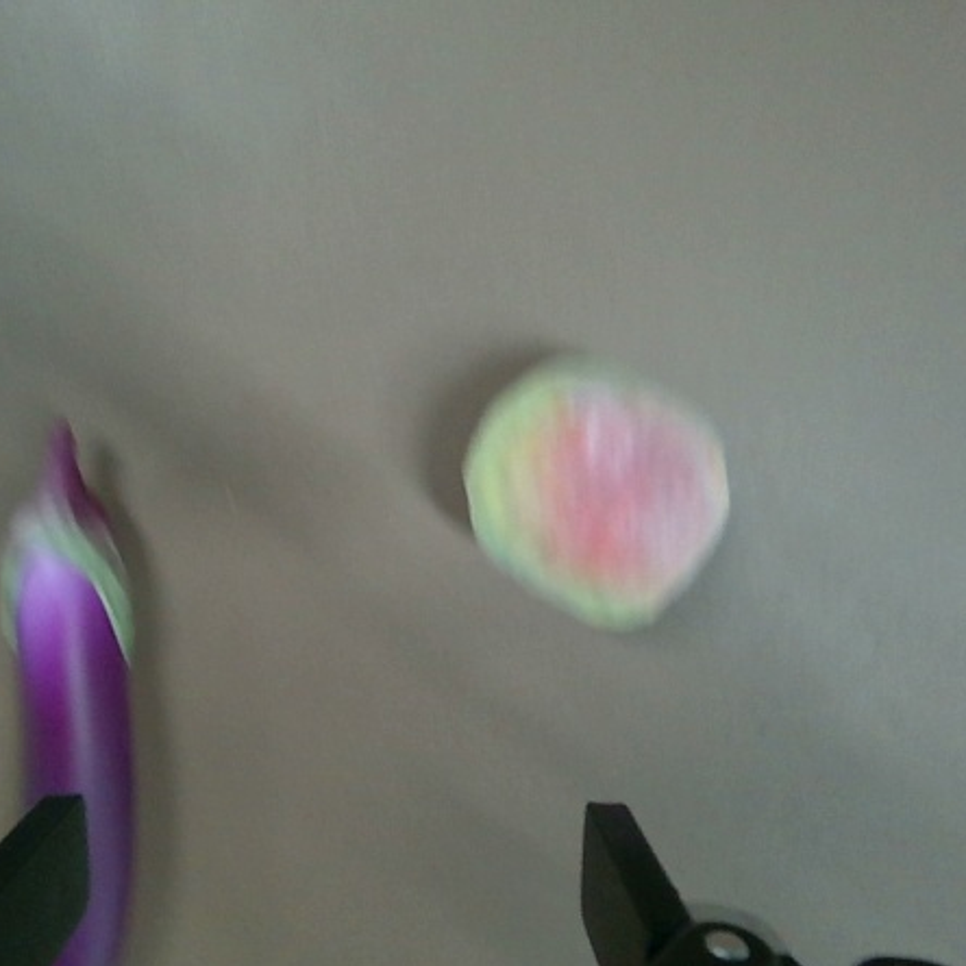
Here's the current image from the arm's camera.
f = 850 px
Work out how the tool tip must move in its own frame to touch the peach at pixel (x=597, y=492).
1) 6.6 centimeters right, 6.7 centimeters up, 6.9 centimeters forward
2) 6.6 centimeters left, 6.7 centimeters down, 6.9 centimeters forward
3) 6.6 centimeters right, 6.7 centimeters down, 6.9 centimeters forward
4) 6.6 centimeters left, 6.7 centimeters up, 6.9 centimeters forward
1
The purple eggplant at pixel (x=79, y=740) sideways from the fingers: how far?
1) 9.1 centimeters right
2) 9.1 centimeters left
2
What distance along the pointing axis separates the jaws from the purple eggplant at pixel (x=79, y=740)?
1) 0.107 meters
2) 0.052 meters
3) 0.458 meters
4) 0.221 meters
1
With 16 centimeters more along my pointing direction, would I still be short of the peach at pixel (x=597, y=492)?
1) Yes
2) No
2
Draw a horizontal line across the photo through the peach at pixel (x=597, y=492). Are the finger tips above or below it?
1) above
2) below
2
